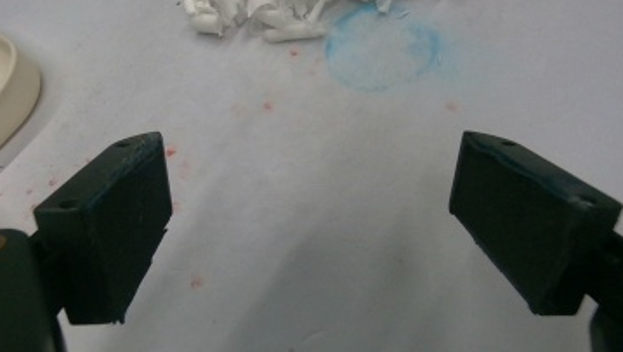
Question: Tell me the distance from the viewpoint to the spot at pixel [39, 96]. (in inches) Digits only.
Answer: 7.5

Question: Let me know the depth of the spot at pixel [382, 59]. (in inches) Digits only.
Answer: 6.0

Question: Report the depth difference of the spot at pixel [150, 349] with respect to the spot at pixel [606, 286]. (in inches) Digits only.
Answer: 1.9

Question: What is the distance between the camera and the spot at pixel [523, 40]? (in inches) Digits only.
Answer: 5.6

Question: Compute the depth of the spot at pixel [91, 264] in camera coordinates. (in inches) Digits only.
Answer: 2.7

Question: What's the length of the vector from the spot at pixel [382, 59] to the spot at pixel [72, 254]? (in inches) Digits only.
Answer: 5.0

